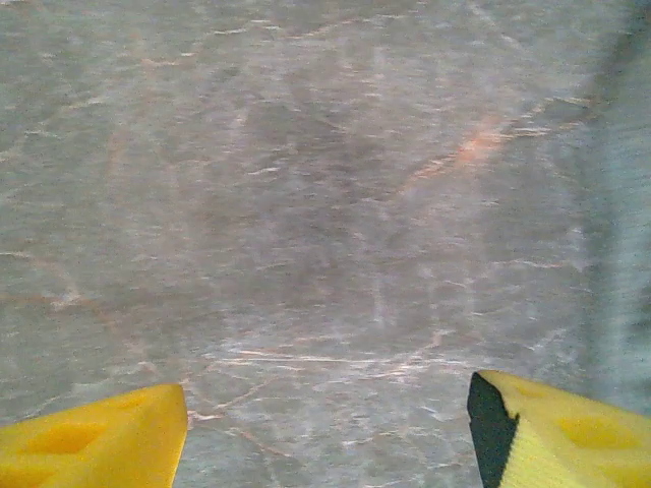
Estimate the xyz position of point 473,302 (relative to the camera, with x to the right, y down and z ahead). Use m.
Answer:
(0.059, 0.022, 0.154)

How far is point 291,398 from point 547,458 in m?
0.116

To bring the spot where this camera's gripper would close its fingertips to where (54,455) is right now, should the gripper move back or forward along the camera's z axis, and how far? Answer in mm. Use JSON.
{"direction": "back", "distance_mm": 32}

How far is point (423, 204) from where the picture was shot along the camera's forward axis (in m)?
0.143

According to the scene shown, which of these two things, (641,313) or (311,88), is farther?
(641,313)

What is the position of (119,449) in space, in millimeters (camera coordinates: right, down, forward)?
(-34, 34, 66)

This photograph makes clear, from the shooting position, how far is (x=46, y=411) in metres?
0.160

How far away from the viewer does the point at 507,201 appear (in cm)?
14.4

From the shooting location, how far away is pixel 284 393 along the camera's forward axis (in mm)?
162

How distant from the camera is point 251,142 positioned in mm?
135

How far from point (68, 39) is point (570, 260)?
0.190 meters

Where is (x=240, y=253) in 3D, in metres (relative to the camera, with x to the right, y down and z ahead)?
(-0.029, 0.003, 0.145)

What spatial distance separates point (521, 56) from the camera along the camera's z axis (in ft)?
0.430

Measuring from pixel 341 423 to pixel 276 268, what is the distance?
0.240ft

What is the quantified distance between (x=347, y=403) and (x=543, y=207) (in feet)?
0.353

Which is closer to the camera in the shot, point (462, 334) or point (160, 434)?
point (160, 434)

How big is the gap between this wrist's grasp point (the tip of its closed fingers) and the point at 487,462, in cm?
3.7

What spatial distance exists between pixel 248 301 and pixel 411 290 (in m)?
0.062

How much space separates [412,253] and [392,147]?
3.9cm

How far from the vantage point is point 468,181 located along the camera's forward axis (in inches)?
5.57

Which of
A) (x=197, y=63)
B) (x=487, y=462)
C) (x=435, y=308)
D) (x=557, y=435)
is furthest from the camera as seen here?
(x=435, y=308)

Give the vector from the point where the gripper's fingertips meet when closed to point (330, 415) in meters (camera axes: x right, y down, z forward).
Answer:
(0.003, 0.036, 0.072)

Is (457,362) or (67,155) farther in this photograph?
(457,362)

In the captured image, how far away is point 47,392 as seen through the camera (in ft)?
0.517

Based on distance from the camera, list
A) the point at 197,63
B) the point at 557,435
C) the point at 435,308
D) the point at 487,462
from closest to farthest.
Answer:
the point at 557,435
the point at 487,462
the point at 197,63
the point at 435,308

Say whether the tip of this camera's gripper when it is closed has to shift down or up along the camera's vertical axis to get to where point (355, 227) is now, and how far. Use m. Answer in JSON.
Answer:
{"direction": "up", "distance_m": 0.041}

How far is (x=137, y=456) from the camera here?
72 millimetres
